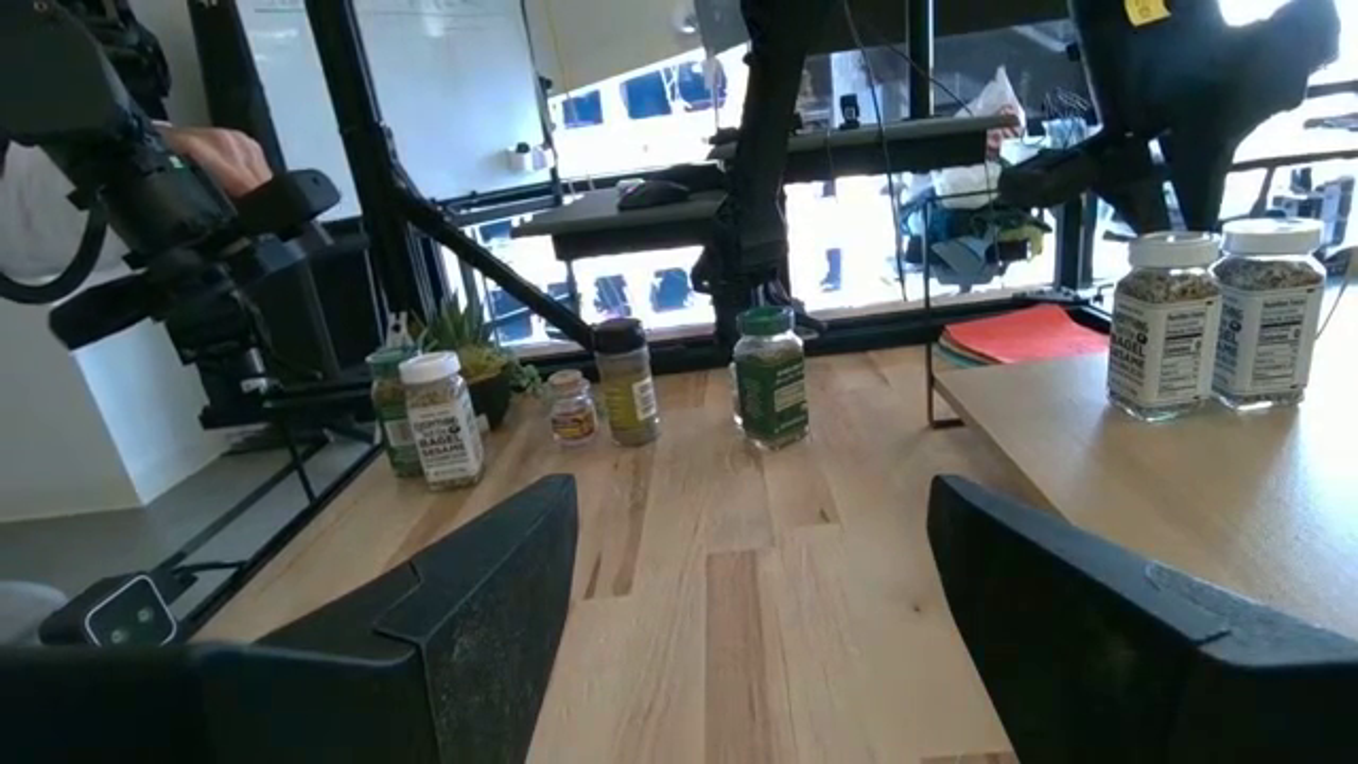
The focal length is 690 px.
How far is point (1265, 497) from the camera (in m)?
0.332
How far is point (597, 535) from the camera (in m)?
0.465
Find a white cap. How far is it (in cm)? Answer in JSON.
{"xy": [1176, 247], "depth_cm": 38.5}
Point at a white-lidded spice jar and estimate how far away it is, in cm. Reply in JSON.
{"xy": [440, 414], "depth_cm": 54.9}
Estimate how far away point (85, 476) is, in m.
2.491
